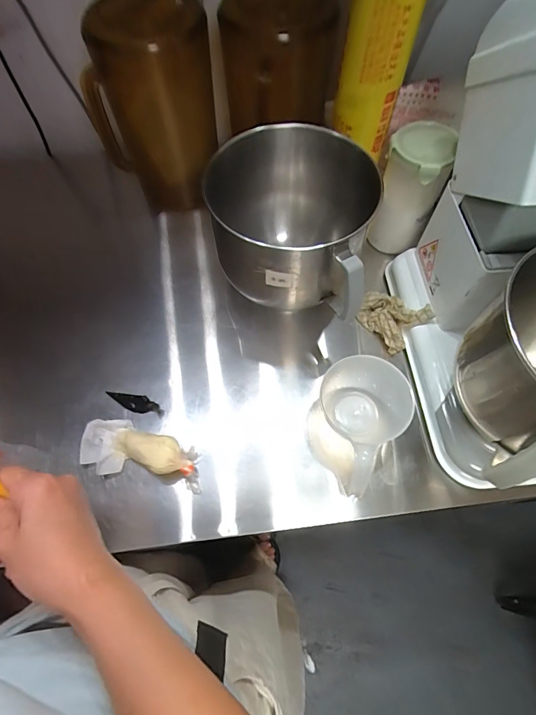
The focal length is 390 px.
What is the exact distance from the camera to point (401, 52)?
479mm

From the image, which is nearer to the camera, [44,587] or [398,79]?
[44,587]

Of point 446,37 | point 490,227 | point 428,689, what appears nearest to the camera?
point 490,227

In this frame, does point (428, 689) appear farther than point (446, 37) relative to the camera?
Yes

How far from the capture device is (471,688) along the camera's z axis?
1110mm

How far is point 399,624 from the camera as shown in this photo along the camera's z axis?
116.6cm

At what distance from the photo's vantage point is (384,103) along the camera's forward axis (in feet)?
1.735

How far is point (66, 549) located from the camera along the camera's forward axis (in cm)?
26.3

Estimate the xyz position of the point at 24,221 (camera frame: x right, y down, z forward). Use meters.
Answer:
(-0.788, -0.442, 1.252)

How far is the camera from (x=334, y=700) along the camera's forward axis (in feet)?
3.660

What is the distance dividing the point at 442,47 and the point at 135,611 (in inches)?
36.81

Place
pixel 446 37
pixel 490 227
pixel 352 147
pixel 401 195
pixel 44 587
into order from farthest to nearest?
1. pixel 446 37
2. pixel 401 195
3. pixel 352 147
4. pixel 490 227
5. pixel 44 587

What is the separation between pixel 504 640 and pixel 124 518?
1.245 m

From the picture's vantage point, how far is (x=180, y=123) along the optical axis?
0.794 m

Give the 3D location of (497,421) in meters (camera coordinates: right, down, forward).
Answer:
(0.280, 0.078, 0.470)

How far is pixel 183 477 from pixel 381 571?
960 millimetres

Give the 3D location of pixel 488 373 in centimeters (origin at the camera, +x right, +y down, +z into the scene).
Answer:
(26.6, 2.0, 46.7)

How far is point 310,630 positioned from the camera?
1178 millimetres

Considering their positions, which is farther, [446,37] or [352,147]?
[446,37]

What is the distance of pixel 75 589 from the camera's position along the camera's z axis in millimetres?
247

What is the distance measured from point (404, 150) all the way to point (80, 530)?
610 millimetres

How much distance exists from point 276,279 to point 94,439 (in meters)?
0.345

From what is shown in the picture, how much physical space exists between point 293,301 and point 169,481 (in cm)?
30.8
